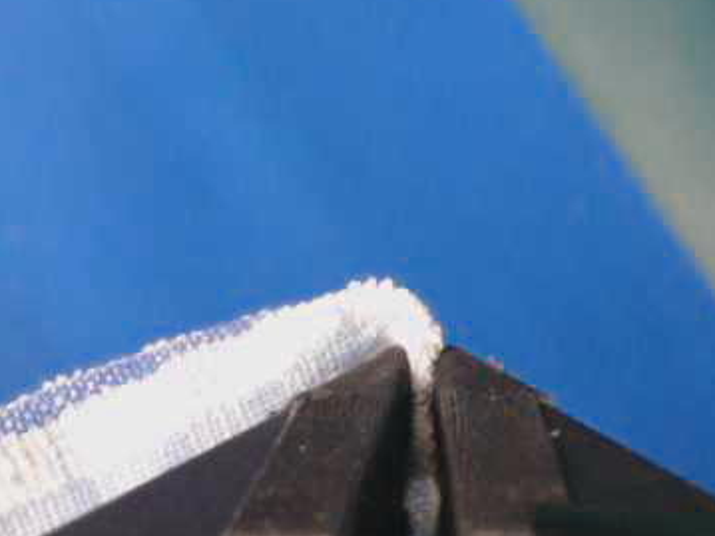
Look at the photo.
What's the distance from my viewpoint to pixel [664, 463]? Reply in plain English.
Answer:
Maybe 32.0 centimetres.
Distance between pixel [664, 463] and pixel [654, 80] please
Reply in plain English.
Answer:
It's about 12.4 centimetres.
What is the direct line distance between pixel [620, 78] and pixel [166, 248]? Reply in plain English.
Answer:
Around 14.5 centimetres.
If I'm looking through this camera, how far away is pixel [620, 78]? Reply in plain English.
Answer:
The depth is 38.6 centimetres.
